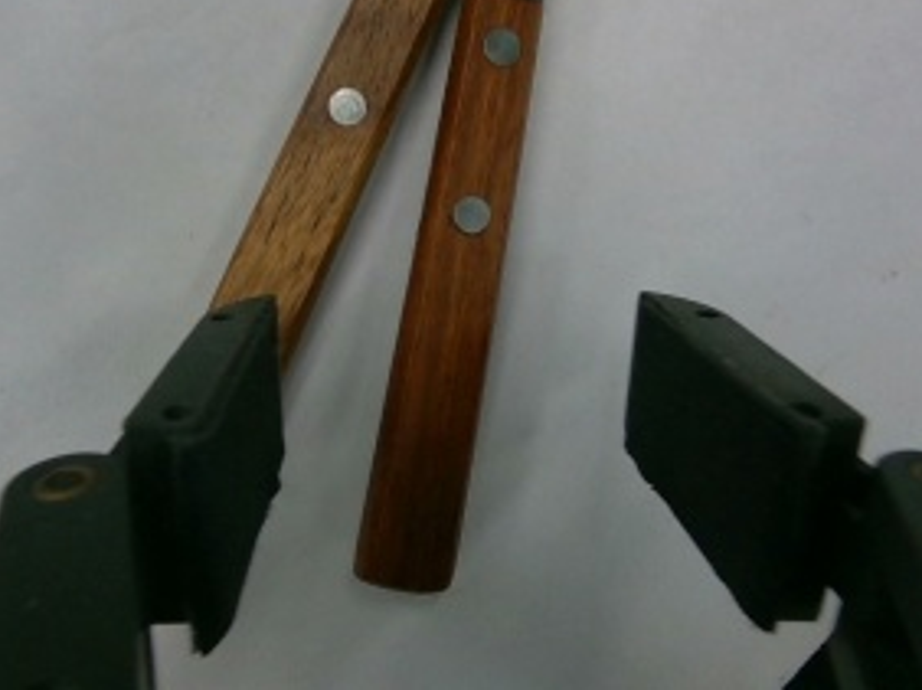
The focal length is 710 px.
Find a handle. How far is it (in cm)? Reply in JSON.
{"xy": [416, 501], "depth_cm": 11.3}
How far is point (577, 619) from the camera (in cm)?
12.2
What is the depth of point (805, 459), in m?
0.064
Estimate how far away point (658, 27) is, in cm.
12.4
